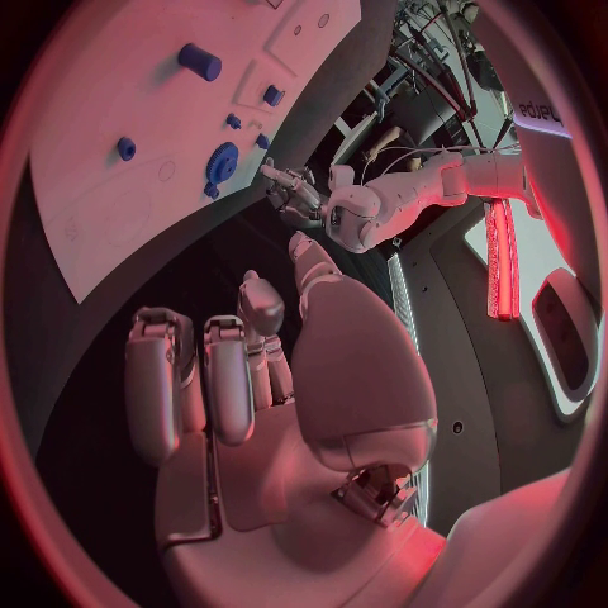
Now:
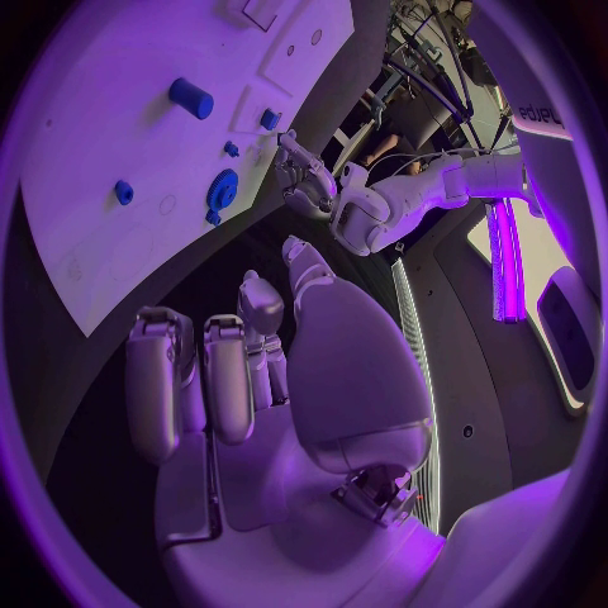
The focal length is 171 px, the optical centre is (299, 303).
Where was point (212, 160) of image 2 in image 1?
[214, 130]
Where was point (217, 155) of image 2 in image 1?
[219, 125]
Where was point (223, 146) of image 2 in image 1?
[226, 117]
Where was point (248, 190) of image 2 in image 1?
[248, 167]
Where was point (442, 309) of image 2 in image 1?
[436, 306]
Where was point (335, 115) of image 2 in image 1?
[336, 103]
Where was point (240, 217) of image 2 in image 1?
[238, 194]
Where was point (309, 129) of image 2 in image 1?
[310, 114]
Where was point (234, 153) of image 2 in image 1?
[237, 126]
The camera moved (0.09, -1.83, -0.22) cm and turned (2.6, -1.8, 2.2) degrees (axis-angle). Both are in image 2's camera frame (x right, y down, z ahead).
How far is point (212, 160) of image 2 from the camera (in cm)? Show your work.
In image 1: (214, 130)
Lens distortion: too large to triangulate
Depth ≈ 17.2 cm
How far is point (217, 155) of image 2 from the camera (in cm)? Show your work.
In image 1: (219, 125)
Lens distortion: too large to triangulate
Depth ≈ 17.3 cm
